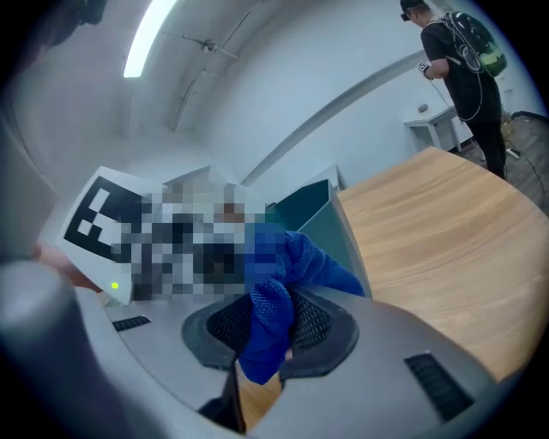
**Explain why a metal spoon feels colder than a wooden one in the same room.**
Metal conducts heat away from your hand faster than wood does.

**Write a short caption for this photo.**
Gripper at work beside a wooden table

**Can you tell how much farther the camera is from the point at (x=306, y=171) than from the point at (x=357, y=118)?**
Something like 2.4 ft.

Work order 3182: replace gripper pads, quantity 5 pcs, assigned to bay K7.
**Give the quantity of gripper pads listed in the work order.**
5 pcs

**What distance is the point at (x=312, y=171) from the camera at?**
About 6.6 ft.

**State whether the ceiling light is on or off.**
On

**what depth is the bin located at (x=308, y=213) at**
About 0.9 ft from the camera.

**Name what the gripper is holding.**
A blue cloth

